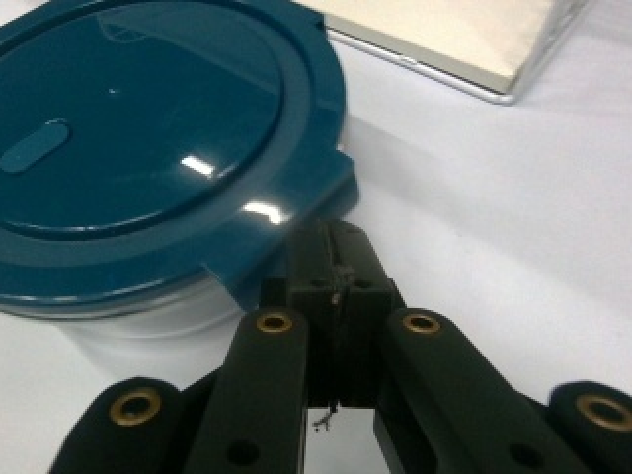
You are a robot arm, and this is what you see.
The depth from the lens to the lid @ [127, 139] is 4.3 inches.
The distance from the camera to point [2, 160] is 4.2 inches.
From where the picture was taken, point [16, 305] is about 3.2 inches away.
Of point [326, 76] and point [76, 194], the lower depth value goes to point [76, 194].
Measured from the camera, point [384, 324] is 2.9 inches away.
